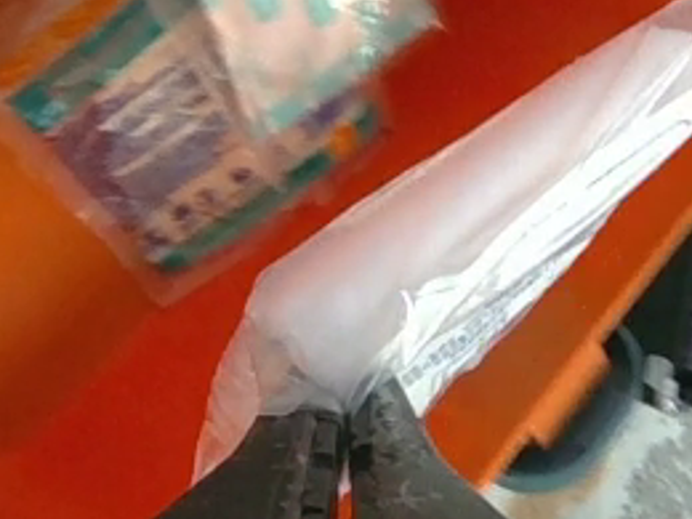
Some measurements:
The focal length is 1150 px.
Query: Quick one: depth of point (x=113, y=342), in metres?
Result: Close to 0.316 metres.
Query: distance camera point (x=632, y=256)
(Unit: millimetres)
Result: Point (x=632, y=256) sits about 277 millimetres away.
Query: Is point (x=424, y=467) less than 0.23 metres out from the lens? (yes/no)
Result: yes
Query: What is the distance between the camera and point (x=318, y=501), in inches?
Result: Depth: 3.8 inches.
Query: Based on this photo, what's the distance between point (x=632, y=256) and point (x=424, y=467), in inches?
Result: It's about 7.3 inches.
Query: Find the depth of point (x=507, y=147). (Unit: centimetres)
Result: Around 14.2 centimetres.
